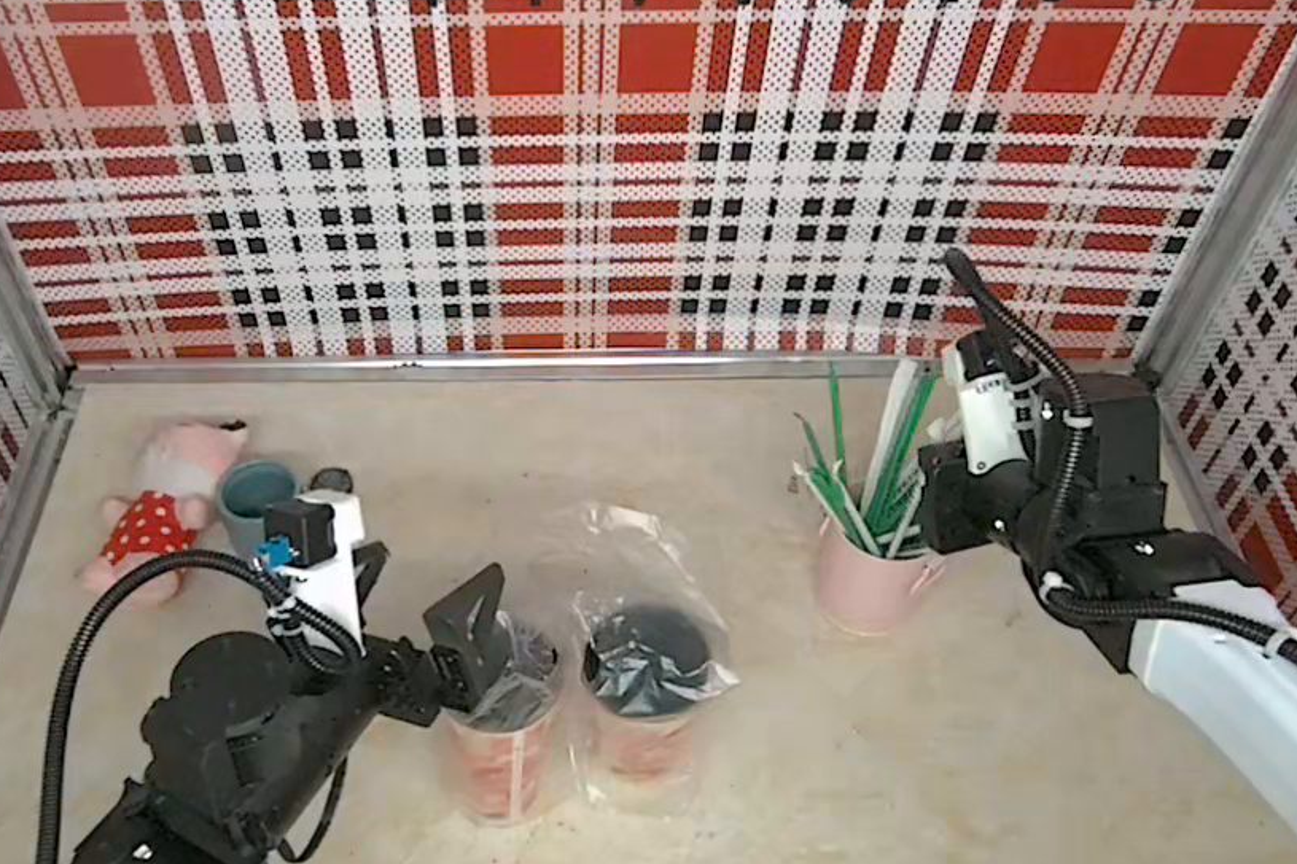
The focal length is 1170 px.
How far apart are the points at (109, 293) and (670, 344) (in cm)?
59.5
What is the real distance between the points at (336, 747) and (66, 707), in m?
0.14
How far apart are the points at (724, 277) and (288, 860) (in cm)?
77.7
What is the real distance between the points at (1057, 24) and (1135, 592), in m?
0.60
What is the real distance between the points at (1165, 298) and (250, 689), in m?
1.05
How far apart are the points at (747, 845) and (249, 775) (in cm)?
47.5
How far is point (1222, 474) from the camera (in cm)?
117.4
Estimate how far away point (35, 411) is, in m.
1.26
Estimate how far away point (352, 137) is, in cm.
107.3
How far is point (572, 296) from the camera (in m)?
1.25
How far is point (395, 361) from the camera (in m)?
1.28
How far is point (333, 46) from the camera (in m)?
1.00
